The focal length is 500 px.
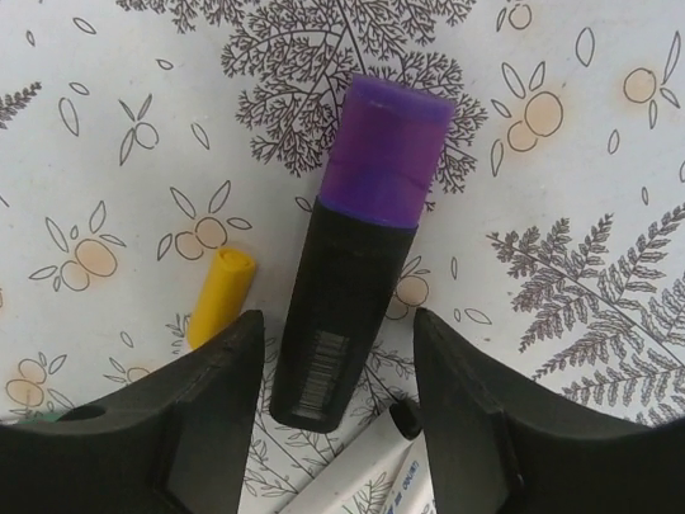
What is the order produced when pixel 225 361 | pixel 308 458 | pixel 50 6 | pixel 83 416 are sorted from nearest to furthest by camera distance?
pixel 83 416
pixel 225 361
pixel 50 6
pixel 308 458

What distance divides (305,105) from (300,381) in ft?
0.253

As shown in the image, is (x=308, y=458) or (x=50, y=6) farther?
(x=308, y=458)

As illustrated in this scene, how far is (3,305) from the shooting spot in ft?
0.509

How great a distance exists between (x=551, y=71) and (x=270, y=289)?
96mm

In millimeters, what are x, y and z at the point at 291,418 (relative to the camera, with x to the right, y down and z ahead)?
(-16, 49, 151)

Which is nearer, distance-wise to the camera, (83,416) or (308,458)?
(83,416)

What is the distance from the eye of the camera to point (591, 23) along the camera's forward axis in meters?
0.119

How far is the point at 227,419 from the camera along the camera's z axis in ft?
0.334

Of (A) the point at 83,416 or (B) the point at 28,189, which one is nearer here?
(A) the point at 83,416

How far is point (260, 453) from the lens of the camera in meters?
0.174

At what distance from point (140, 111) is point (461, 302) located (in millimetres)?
105

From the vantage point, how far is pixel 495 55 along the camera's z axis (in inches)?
4.83

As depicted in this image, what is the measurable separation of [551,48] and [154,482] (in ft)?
0.408

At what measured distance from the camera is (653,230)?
5.43 inches

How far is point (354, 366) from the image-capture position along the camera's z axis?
0.144 metres

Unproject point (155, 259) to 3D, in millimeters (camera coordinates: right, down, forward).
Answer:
(-55, 1, 147)

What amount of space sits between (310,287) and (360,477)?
0.072 metres

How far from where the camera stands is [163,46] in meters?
0.125

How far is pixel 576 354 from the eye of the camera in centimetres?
15.4

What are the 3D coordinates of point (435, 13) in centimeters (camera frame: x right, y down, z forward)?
(2.3, -5.9, 12.0)

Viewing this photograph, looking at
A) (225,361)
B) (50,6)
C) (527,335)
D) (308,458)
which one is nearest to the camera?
(225,361)

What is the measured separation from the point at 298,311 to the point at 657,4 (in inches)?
4.60
